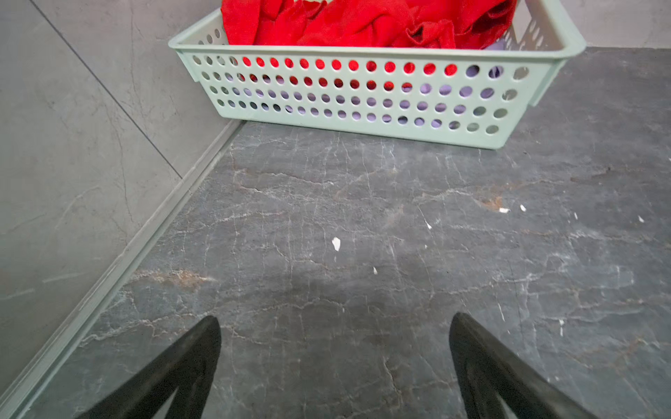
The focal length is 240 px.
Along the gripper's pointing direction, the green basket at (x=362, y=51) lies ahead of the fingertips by 0.151 m.
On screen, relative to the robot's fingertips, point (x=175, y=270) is higher.
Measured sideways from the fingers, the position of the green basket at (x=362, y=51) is 0.024 m right.
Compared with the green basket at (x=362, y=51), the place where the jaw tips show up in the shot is lower.
